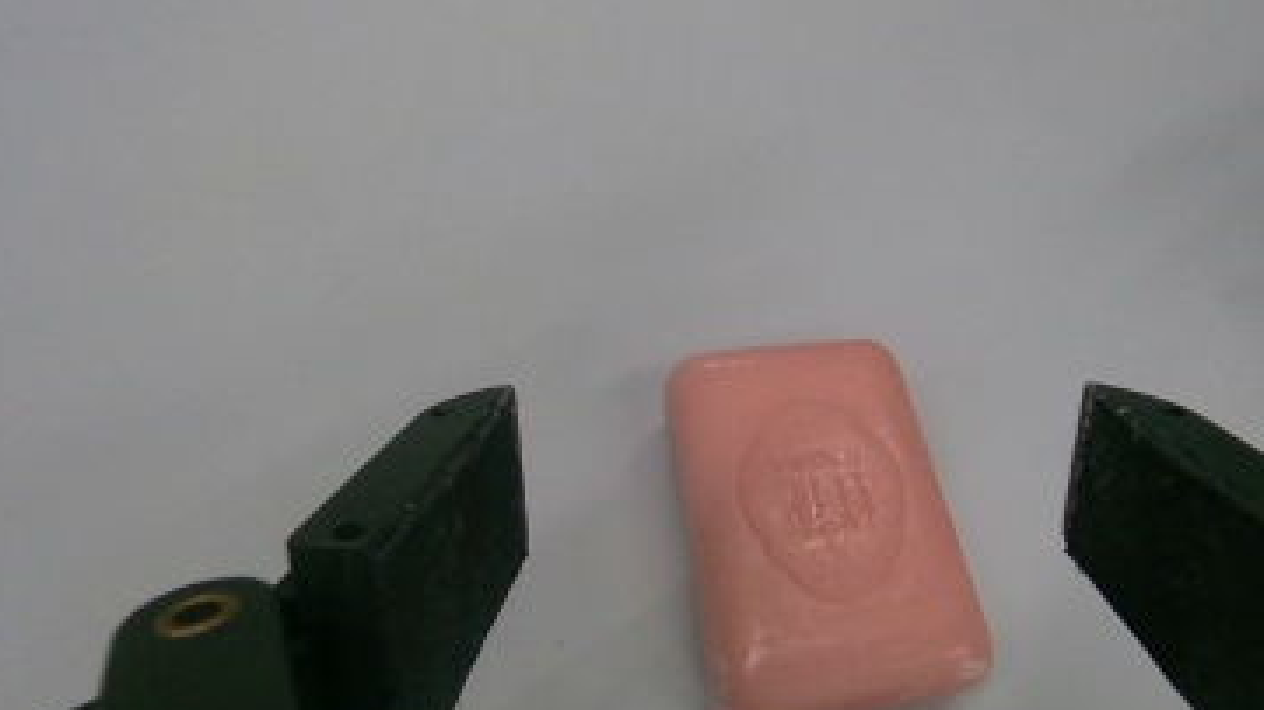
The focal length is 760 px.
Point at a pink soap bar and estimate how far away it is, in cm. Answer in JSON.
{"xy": [838, 606], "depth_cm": 14.1}
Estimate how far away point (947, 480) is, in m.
0.186
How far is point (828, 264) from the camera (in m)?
0.219
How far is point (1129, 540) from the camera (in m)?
0.087
